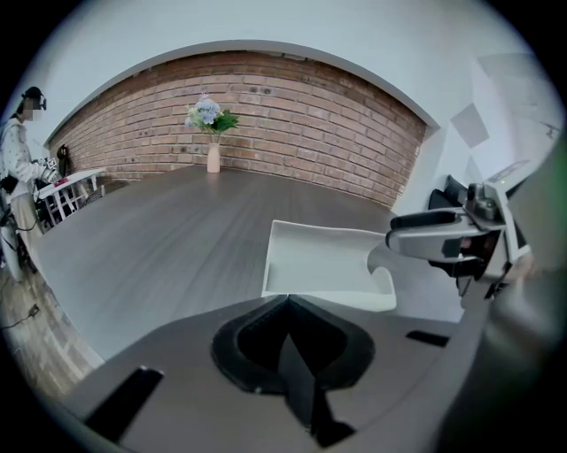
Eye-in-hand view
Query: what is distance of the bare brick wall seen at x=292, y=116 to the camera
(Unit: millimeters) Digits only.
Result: 573
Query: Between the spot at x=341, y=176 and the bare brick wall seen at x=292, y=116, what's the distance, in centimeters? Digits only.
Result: 43.5
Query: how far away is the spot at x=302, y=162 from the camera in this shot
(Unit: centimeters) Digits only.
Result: 69.9
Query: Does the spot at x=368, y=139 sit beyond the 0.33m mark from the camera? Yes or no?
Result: Yes.
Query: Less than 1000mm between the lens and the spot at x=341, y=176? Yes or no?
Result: Yes.
